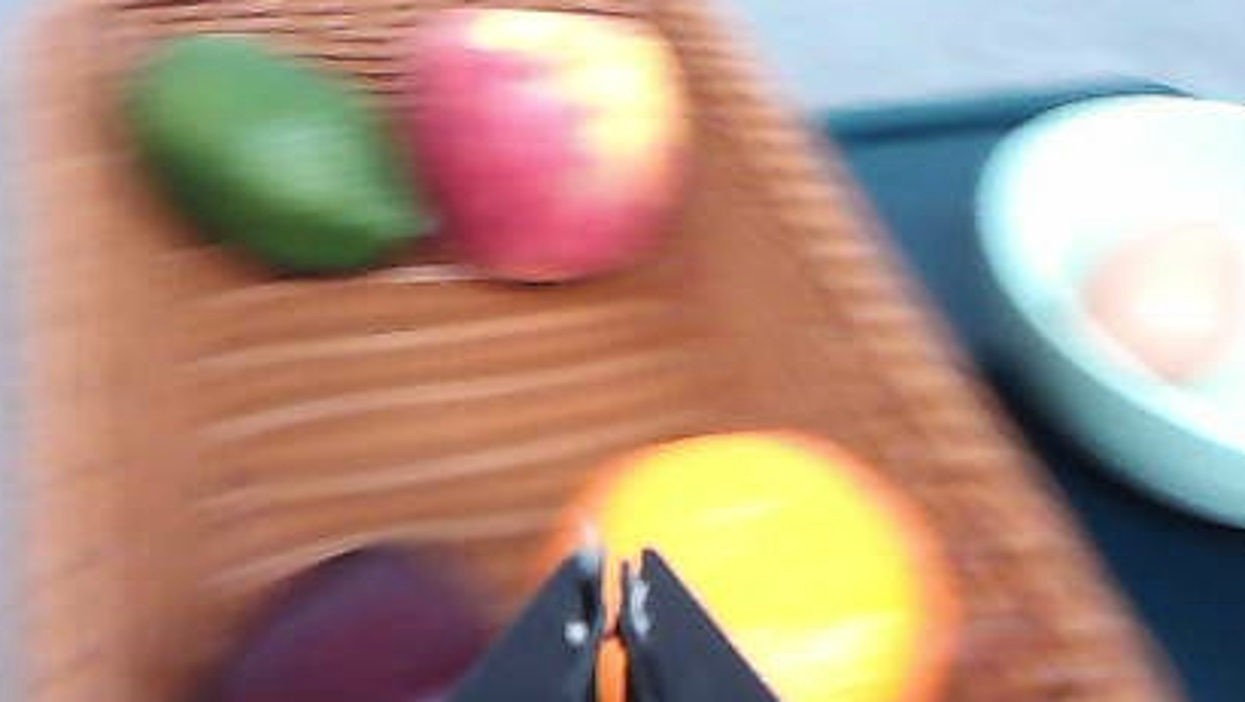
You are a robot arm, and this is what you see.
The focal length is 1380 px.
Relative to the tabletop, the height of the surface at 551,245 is 4.1 centimetres.
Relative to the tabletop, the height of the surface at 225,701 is 6.4 centimetres.
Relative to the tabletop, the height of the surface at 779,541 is 7.0 centimetres.
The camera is 28.6 centimetres above the tabletop.
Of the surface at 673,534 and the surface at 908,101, the surface at 673,534 is higher.
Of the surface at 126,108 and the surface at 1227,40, the surface at 1227,40 is lower.
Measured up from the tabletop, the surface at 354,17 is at 5.0 centimetres.
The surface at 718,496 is 6.9 centimetres above the tabletop.
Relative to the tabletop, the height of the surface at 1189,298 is 2.7 centimetres.
